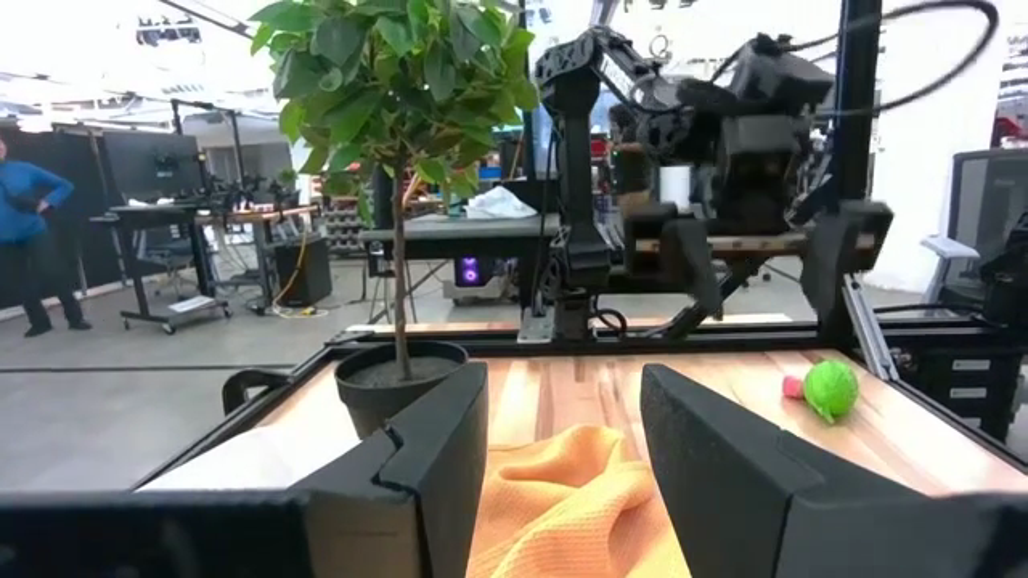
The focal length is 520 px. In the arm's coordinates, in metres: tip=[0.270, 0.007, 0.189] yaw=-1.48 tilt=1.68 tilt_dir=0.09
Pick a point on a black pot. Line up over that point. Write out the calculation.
Black pot: pixel (376, 403)
Spot straight below the gripper: below the picture
Error right in the picture ~ -0.145 m
Error up in the picture ~ 0.322 m
Picture right, in the arm's axes = (cos(yaw), sin(yaw)) = (cos(-1.48), sin(-1.48)) = (0.091, -0.996)
Picture up, in the arm's axes = (-sin(yaw), cos(yaw)) = (0.996, 0.091)
Move = error right * picture right + error up * picture up = -0.145 * (0.091, -0.996) + 0.322 * (0.996, 0.091) = (0.308, 0.174) m
New position = tip + move = (0.270, 0.007) + (0.308, 0.174) = (0.578, 0.181) m
Distance to move = sqrt(0.308**2 + 0.174**2) = 0.354 m
Lined up to begin with (within 0.02 m)? 0.354 >= 0.02, so no
